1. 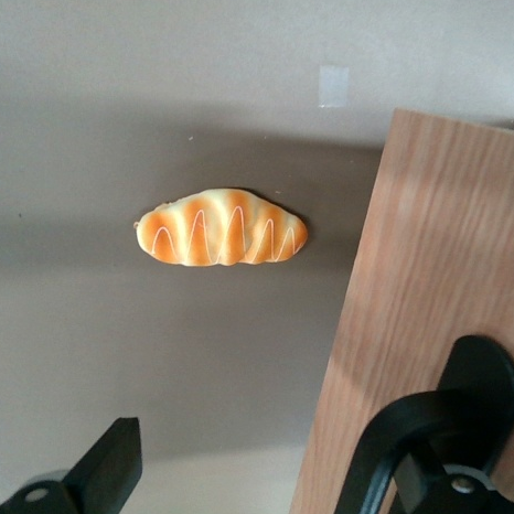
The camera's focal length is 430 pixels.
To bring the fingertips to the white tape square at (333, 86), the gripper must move 0.04 metres to the right, 0.16 metres up and 0.21 metres forward.
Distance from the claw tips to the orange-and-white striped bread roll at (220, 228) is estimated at 0.18 metres.
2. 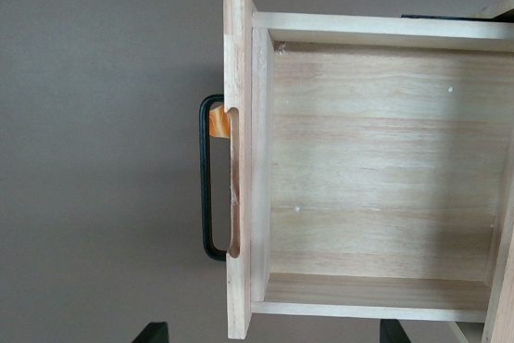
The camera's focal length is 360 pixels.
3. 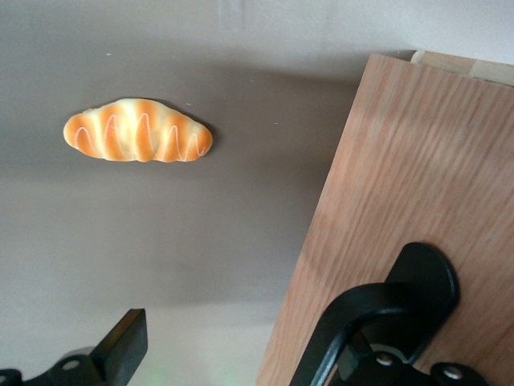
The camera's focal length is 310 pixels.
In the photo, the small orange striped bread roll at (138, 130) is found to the left of the gripper.
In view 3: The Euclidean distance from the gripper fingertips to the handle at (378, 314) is 0.07 metres.
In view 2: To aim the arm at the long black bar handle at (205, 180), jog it 0.08 metres to the left and 0.03 metres up.
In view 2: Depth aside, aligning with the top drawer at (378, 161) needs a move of 0.10 metres to the right and 0.05 metres up.
